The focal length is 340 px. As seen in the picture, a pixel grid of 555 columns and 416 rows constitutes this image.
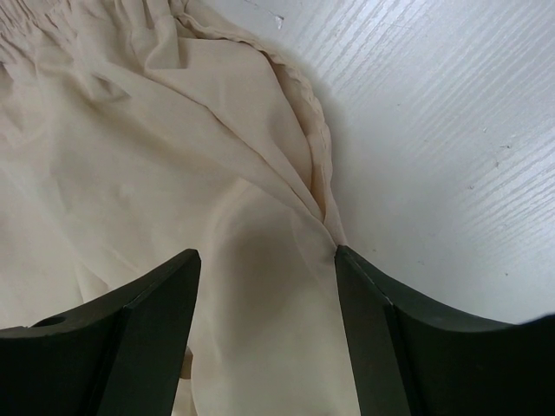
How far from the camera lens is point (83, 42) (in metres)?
0.158

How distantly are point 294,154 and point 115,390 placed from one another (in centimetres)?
11.5

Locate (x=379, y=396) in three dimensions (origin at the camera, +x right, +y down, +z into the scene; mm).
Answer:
(26, 47, 87)

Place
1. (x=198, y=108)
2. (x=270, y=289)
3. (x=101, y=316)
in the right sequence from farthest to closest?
(x=270, y=289) > (x=198, y=108) > (x=101, y=316)

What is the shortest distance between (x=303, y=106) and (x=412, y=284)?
110 mm

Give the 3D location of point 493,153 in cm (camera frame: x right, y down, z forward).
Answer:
(9.4, -2.5, 14.9)

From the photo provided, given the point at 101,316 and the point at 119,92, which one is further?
the point at 119,92

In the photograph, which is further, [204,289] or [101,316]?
[204,289]

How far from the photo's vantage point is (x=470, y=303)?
0.176 metres

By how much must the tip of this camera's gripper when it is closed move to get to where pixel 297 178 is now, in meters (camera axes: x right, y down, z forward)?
(0.013, -0.033, 0.005)

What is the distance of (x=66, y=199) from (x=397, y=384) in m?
0.180

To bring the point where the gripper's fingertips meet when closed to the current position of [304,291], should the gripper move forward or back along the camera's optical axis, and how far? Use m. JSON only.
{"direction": "forward", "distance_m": 0.033}

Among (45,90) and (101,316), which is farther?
(45,90)

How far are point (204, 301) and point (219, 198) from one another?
5.7 cm

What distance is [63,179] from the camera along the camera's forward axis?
0.176 m

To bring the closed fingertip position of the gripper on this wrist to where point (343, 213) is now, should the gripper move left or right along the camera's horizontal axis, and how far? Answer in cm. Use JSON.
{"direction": "right", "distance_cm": 4.0}

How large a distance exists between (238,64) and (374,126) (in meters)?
0.069

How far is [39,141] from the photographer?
179mm

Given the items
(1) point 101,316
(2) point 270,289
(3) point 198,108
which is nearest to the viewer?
(1) point 101,316

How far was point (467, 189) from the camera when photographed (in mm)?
157

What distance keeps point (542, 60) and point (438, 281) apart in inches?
4.25

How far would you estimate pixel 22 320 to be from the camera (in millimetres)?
232

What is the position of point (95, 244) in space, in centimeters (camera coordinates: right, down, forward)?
(-10.5, 2.0, 19.5)

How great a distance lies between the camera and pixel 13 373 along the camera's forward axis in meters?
0.050

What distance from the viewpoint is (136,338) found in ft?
0.278

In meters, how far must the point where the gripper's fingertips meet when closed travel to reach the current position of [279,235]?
0.022

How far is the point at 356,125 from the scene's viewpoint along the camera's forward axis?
0.543 feet
